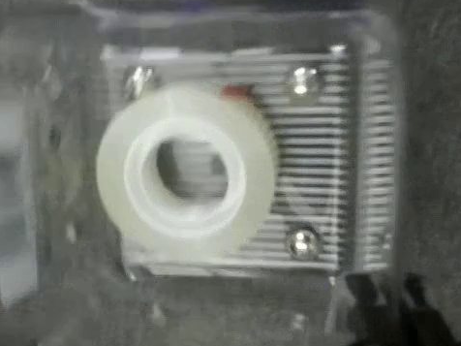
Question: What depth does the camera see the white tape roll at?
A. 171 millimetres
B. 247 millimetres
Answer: B

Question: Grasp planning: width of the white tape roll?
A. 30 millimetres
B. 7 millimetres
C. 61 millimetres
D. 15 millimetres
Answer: C

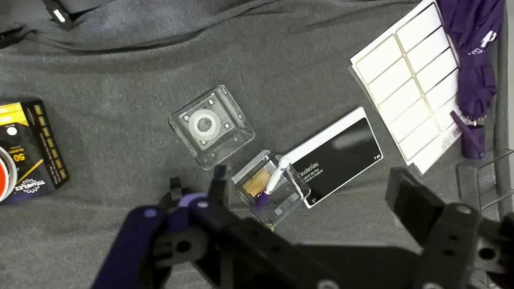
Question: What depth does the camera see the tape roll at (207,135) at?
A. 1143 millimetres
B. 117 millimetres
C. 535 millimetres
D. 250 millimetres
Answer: C

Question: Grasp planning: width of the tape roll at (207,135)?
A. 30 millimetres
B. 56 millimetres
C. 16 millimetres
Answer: B

